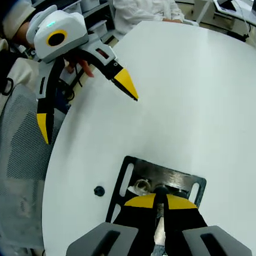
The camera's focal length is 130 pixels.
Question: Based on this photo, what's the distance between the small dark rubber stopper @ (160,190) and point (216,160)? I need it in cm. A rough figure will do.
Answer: 12 cm

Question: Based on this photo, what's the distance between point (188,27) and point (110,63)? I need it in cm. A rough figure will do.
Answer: 39 cm

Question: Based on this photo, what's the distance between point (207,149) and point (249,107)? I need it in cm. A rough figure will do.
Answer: 14 cm

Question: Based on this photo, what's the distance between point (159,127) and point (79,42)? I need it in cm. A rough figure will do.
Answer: 19 cm

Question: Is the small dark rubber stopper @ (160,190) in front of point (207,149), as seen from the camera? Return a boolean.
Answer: True

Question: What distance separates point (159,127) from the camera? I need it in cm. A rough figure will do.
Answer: 21 cm

